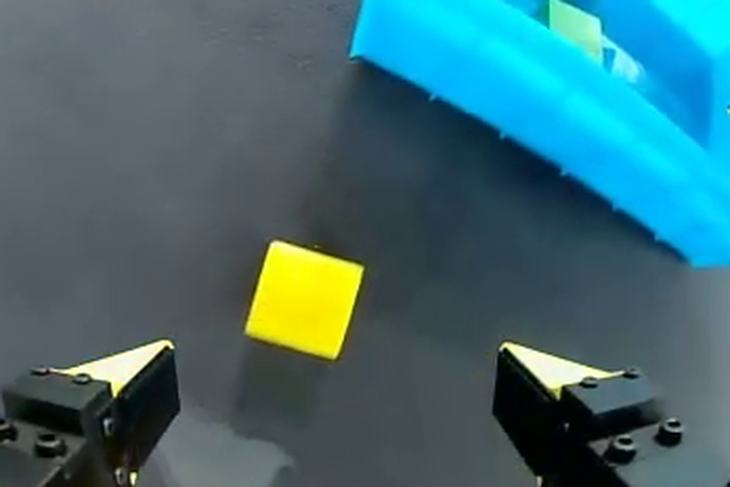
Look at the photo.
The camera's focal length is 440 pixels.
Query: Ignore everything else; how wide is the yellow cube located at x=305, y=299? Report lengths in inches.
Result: approx. 1.2 in
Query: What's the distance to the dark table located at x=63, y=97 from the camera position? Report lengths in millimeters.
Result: approx. 167 mm
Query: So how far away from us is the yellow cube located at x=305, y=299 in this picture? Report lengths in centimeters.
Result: approx. 13.5 cm
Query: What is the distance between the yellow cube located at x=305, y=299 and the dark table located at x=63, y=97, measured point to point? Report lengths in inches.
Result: approx. 5.4 in
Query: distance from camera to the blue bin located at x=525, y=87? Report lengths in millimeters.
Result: approx. 140 mm
